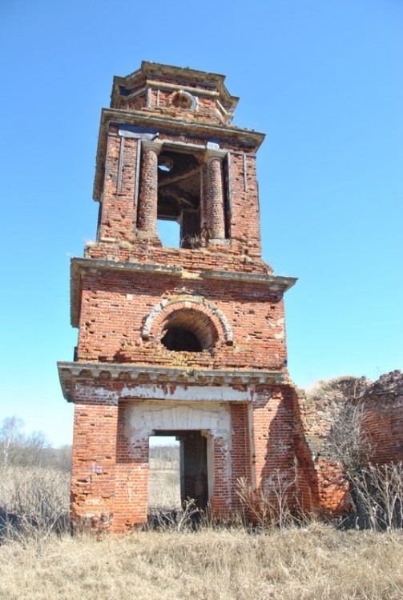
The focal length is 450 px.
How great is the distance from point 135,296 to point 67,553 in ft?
16.0

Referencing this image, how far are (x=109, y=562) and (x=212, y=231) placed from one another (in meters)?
7.47

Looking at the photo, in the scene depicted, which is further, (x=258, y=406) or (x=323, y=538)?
(x=258, y=406)

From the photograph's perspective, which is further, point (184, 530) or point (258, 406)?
point (258, 406)

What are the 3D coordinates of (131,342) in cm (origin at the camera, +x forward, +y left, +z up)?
(914, 142, -87)

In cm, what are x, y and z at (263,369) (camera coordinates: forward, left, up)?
(971, -133, -150)

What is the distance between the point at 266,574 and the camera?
593 cm

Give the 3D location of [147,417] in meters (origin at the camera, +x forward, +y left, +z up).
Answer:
(8.93, 1.08, -2.33)

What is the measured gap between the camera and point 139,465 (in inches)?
333

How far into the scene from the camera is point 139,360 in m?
9.02

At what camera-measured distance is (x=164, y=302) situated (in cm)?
970

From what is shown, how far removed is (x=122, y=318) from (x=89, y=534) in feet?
13.1

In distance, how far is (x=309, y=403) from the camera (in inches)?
372

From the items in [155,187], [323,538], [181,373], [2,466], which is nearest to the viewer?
[323,538]

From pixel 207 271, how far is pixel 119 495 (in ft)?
16.2

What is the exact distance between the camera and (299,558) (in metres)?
6.45

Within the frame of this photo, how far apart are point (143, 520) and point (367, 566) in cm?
415

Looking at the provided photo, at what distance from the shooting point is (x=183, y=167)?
13.5 meters

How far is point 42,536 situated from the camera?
289 inches

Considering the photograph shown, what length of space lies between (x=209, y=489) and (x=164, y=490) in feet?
48.1

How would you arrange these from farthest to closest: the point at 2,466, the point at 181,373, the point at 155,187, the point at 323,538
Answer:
the point at 2,466
the point at 155,187
the point at 181,373
the point at 323,538

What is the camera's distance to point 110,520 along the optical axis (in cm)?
784
